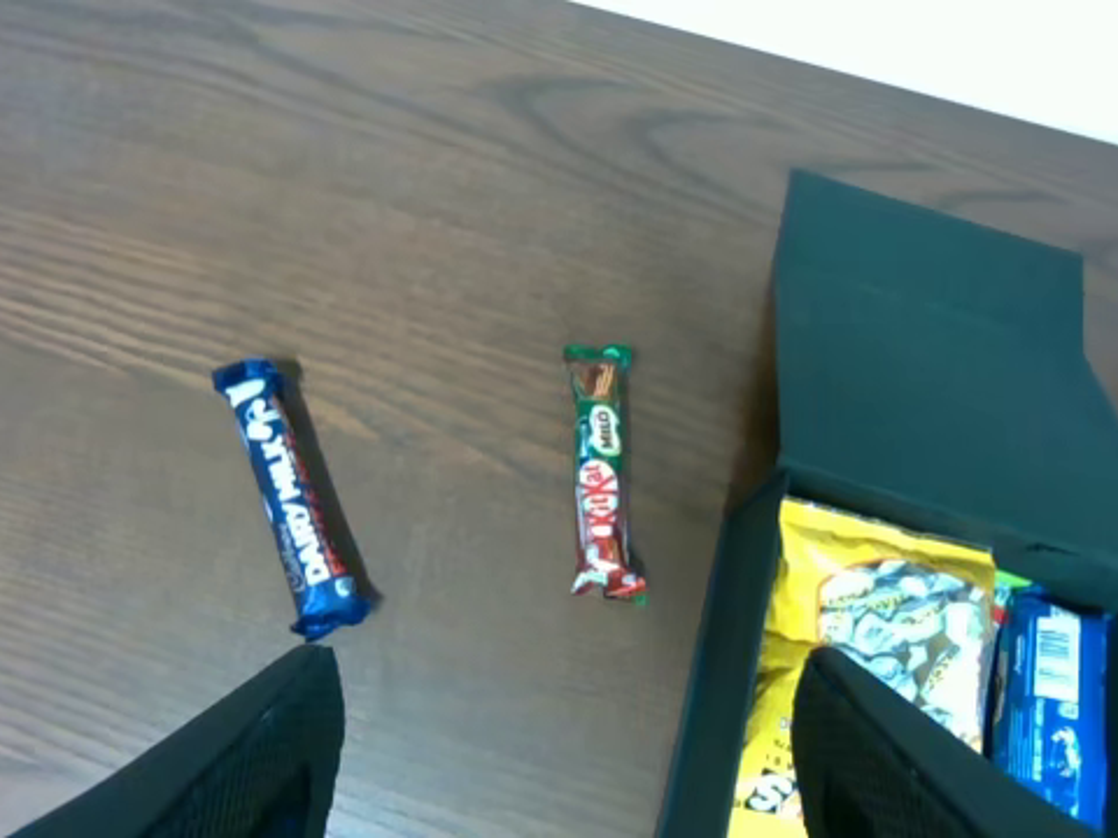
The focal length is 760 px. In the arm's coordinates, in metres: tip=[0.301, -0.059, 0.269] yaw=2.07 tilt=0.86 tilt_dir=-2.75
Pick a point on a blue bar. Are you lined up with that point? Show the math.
Blue bar: pixel (294, 494)
Where the gripper would land if lowered vertically: (482, 724)
Error right in the image ≈ -0.095 m
Error up in the image ≈ 0.098 m
Image right, in the arm's axes = (cos(yaw), sin(yaw)) = (cos(2.07), sin(2.07)) = (-0.479, 0.878)
Image up, in the arm's axes = (-sin(yaw), cos(yaw)) = (-0.878, -0.479)
Move = error right × image right + error up × image up = -0.095 × (-0.479, 0.878) + 0.098 × (-0.878, -0.479) = (-0.041, -0.130) m
Goal = tip + move = (0.301, -0.059) + (-0.041, -0.130) = (0.260, -0.189) m
Length of the move = √((-0.041)² + (-0.130)²) = 0.136 m
Lined up (within 0.02 m)? 0.136 ≥ 0.02, so no
